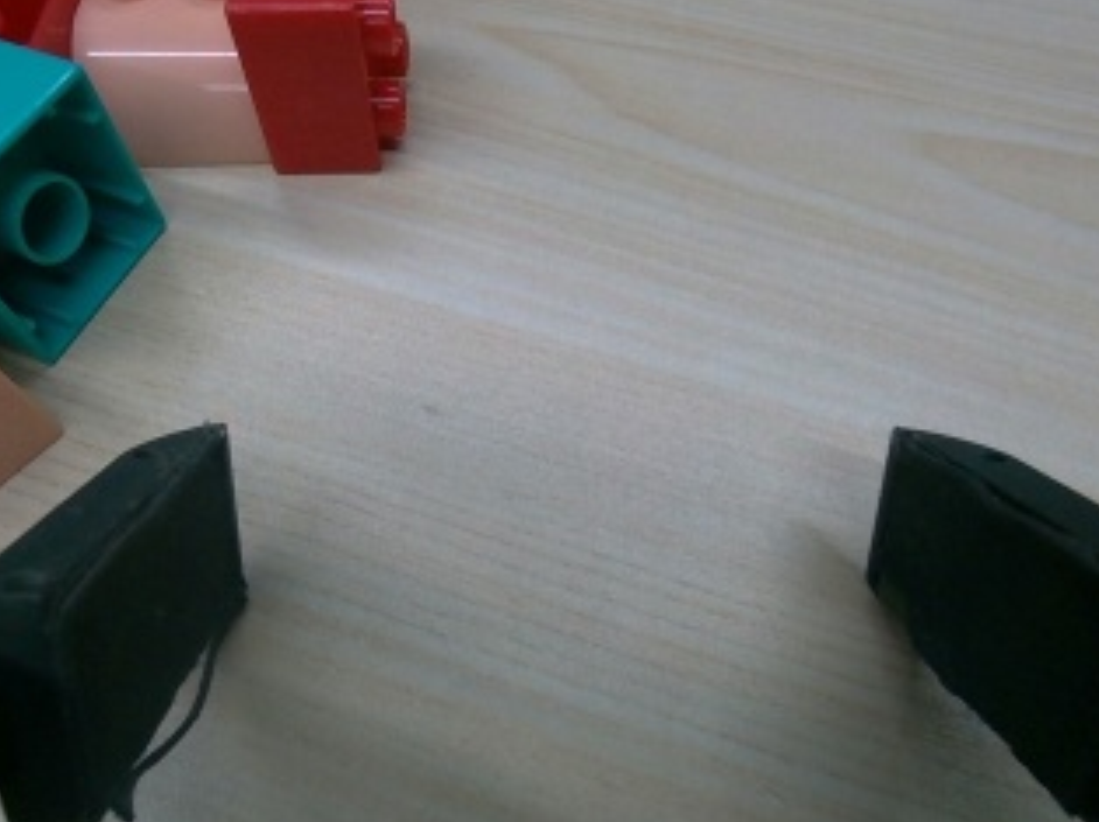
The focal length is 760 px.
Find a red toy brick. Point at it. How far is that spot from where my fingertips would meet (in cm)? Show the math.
Where the fingertips would meet: pixel (548, 456), depth ~ 11.2 cm
Red toy brick: pixel (323, 40), depth ~ 11.3 cm
Forward = object depth - fingertip depth = 11.3 - 11.2 = 0.1 cm
Right of the fingertips ~ -3.3 cm
Down from the fingertips ~ -6.2 cm
Straight-line distance = sqrt(forward**2 + right**2 + down**2) = sqrt(0.1**2 + (-3.3)**2 + (-6.2)**2) = 7.0 cm
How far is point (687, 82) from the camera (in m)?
0.149
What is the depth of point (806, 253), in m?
0.128
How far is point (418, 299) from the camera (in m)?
0.124
